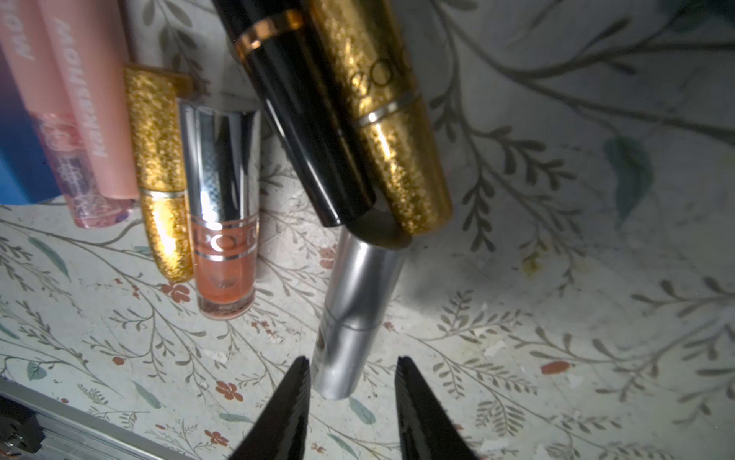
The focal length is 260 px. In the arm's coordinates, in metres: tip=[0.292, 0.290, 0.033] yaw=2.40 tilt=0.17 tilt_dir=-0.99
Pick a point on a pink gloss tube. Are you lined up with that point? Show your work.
Pink gloss tube: pixel (85, 31)
Spot straight below the gripper: (359, 363)
Gap right in the picture ≈ -0.081 m
Gap up in the picture ≈ 0.102 m
Picture right, in the arm's axes = (cos(yaw), sin(yaw)) = (cos(2.40), sin(2.40)) = (-0.737, 0.675)
Picture up, in the arm's axes = (-sin(yaw), cos(yaw)) = (-0.675, -0.737)
Move = gap right × picture right + gap up × picture up = -0.081 × (-0.737, 0.675) + 0.102 × (-0.675, -0.737) = (-0.009, -0.130) m
Goal = tip + move = (0.292, 0.290) + (-0.009, -0.130) = (0.283, 0.160) m
Length of the move = √((-0.009)² + (-0.130)²) = 0.130 m
Lined up (within 0.02 m)? 0.130 ≥ 0.02, so no
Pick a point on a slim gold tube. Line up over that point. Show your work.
Slim gold tube: pixel (154, 87)
Spot straight below the gripper: (359, 363)
Gap right in the picture ≈ -0.061 m
Gap up in the picture ≈ 0.088 m
Picture right, in the arm's axes = (cos(yaw), sin(yaw)) = (cos(2.40), sin(2.40)) = (-0.737, 0.675)
Picture up, in the arm's axes = (-sin(yaw), cos(yaw)) = (-0.675, -0.737)
Move = gap right × picture right + gap up × picture up = -0.061 × (-0.737, 0.675) + 0.088 × (-0.675, -0.737) = (-0.014, -0.106) m
Goal = tip + move = (0.292, 0.290) + (-0.014, -0.106) = (0.278, 0.184) m
Length of the move = √((-0.014)² + (-0.106)²) = 0.107 m
Lined up before moving (within 0.02 m)? 0.107 ≥ 0.02, so no
